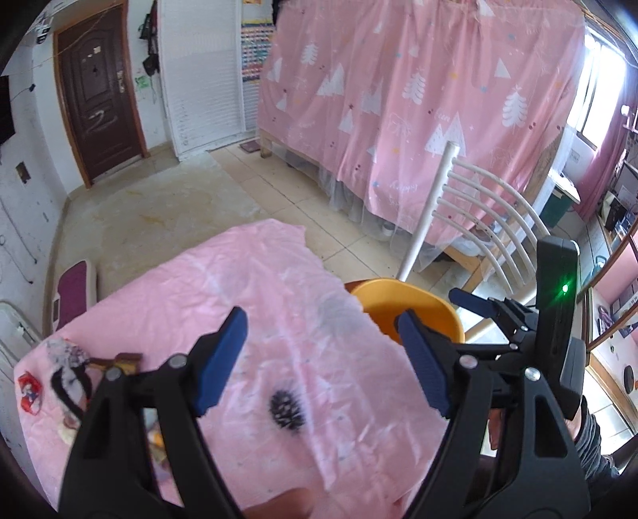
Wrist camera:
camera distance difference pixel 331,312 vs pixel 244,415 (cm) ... 8.5
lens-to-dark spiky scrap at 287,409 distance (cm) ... 17.8
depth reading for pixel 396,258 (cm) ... 134.7
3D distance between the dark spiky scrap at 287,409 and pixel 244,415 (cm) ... 4.1
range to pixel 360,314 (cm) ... 26.4
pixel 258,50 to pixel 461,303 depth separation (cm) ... 153.5
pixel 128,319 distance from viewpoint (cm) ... 22.2
